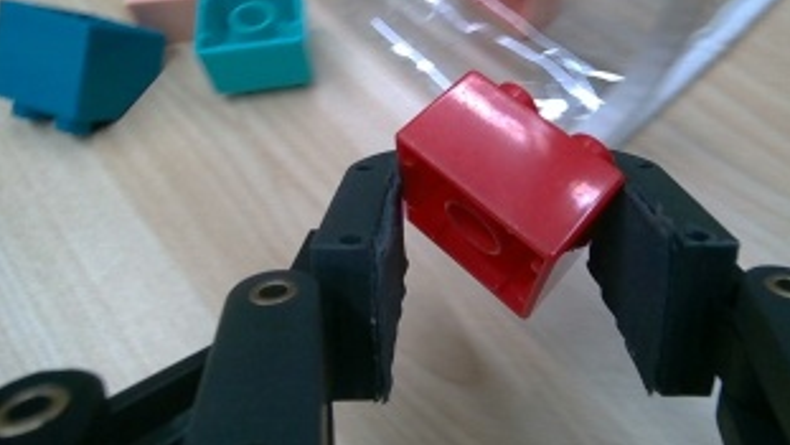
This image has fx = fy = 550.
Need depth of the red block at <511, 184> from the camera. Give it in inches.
3.4 inches.
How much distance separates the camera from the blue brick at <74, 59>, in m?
0.154 meters from the camera.
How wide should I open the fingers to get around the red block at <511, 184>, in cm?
About 3.3 centimeters across.
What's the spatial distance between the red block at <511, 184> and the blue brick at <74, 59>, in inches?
~5.4 inches
